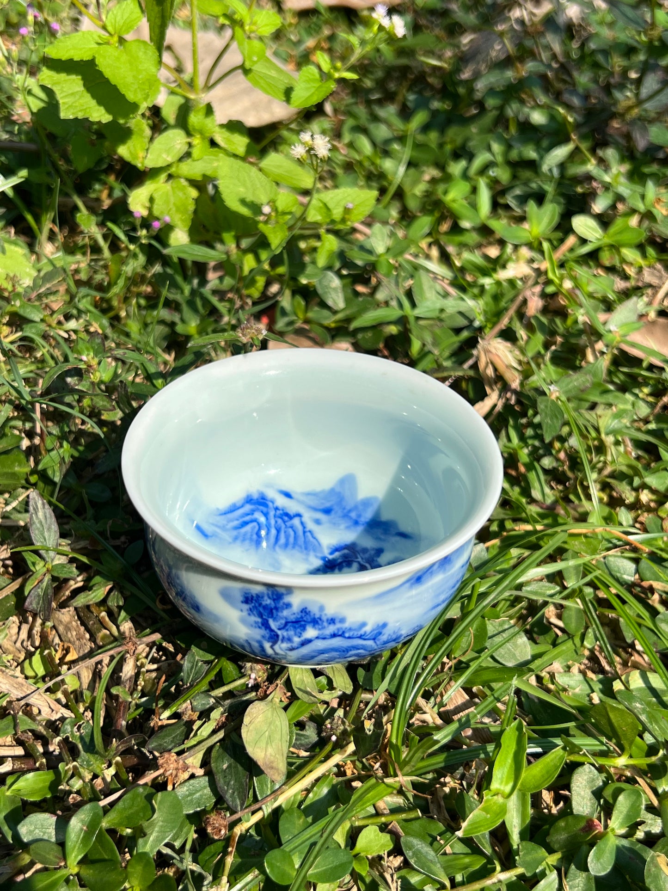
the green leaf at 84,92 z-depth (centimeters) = 29
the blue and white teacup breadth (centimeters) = 8
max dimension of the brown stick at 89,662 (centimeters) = 3
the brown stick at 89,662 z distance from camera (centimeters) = 26
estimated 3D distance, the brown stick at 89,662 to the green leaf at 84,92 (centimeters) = 13
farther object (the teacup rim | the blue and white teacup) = blue and white teacup
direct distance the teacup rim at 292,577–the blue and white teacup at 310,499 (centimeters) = 8
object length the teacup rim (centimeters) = 7
